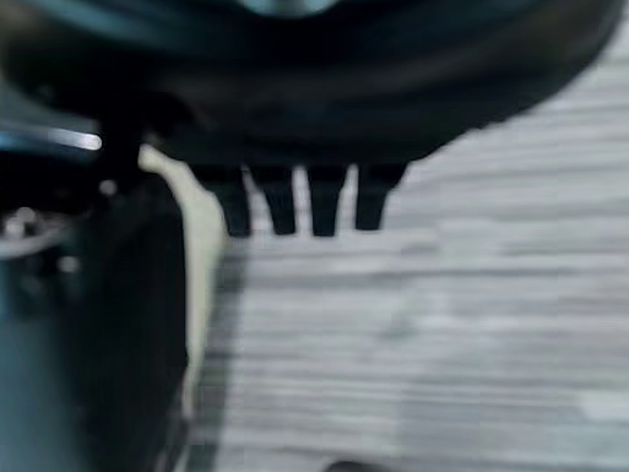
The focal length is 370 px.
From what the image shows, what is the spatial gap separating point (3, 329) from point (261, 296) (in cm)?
63.6

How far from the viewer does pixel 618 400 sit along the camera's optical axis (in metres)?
0.492

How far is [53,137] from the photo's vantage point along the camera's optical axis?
68mm

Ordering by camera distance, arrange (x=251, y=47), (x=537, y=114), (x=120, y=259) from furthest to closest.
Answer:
(x=537, y=114), (x=120, y=259), (x=251, y=47)

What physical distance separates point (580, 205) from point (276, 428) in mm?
619

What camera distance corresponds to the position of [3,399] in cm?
7.2

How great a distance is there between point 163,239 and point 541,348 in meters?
0.606

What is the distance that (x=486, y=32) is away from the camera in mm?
47

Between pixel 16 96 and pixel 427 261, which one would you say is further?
pixel 427 261

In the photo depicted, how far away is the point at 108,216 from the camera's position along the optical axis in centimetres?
7.2

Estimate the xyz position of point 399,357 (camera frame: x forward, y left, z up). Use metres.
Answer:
(0.583, -0.134, -0.193)

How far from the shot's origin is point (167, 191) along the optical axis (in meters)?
0.089

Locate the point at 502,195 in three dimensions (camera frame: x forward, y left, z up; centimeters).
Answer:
(65.5, -33.4, 7.2)

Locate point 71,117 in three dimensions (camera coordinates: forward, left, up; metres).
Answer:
(0.066, 0.043, 0.021)

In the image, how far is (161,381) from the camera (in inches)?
3.89

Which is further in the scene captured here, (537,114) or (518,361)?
(537,114)

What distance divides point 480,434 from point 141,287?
57.4 cm

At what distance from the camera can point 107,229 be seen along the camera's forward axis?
0.072 metres

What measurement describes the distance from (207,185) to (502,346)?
0.574 meters

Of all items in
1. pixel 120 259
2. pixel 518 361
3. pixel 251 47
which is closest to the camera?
pixel 251 47

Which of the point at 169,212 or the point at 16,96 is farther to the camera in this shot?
the point at 169,212

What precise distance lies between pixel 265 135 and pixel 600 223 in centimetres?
70.5

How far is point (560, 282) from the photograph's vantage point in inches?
22.47
